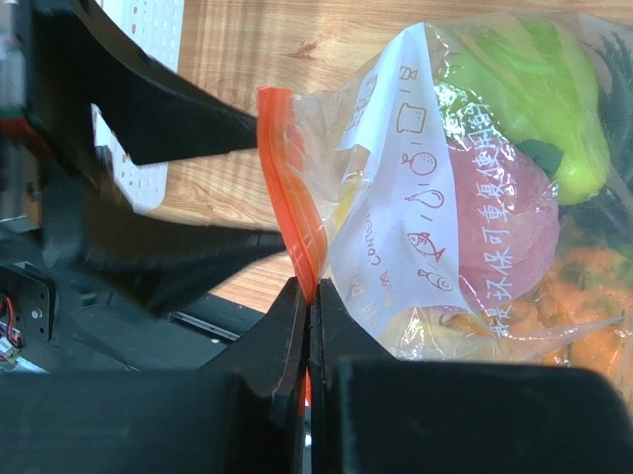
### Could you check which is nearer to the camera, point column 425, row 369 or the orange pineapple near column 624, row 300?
point column 425, row 369

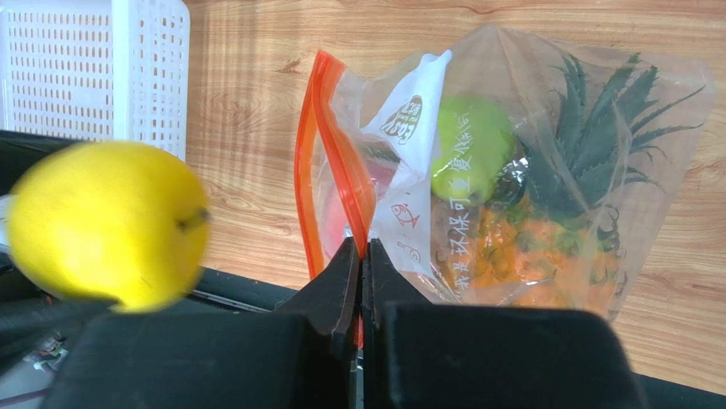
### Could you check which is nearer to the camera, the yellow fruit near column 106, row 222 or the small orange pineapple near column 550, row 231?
yellow fruit

